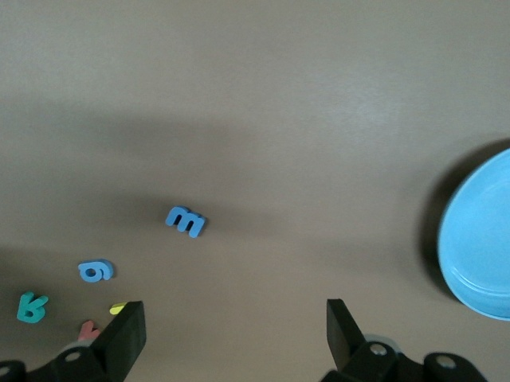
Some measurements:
Input: The blue plate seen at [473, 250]: still ahead of the fingertips after they advance 9 cm in the direction they face?
a. Yes
b. No
Output: a.
Input: In which direction and by how much should the end effector translate sideways to align with the blue plate?
a. 24.9 cm left
b. 24.9 cm right
Output: b.
